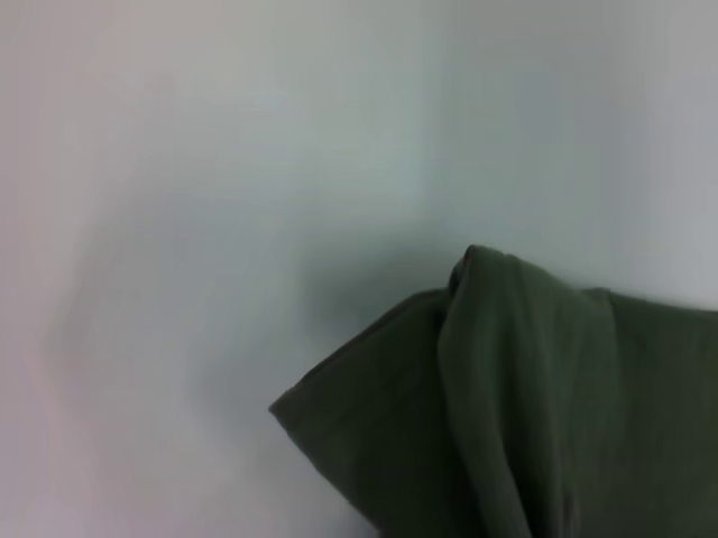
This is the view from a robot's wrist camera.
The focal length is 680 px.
The distance from the camera to point 361,18 is 0.26 m.
The distance between the camera and point 609,72 comes out to 0.31 m.
Ranking point 539,230 and point 686,135 by depth, the farther comes out as point 686,135.
Point 550,178 is more remote from the camera than point 256,168 by 0.06 m.
Going straight from point 304,250 to point 361,18 covers 0.09 m.
The vector from point 256,168 to point 609,72 has a length of 0.18 m.
